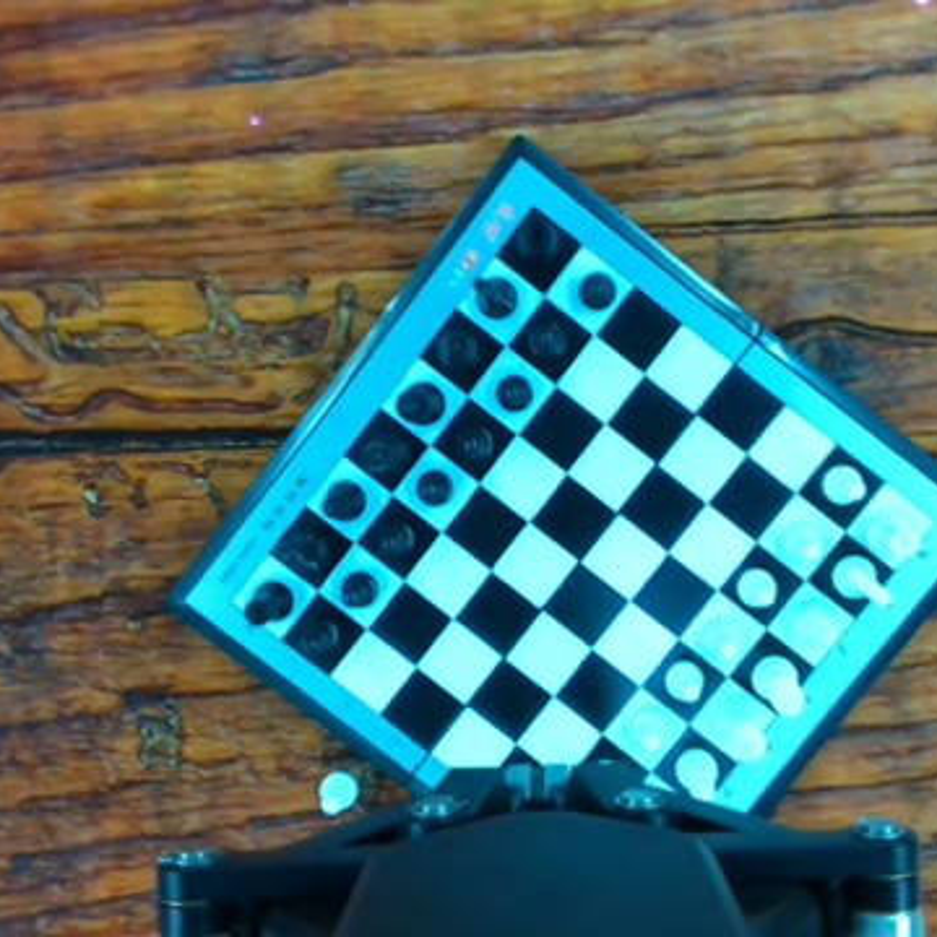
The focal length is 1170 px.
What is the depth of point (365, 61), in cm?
42.5
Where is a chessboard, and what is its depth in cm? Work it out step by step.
Pixel: (592, 547)
Edge pixels: (345, 371), (820, 740)
Apparent size = sqrt((820 - 345)^2 + (740 - 371)^2) = 601 px
Physical size: about 21.7 cm
Distance from the camera = focal length * physical size / apparent size = 1170 * 21.7 / 601 = 42.2 cm
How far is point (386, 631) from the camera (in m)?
0.428
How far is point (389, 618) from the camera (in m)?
0.427
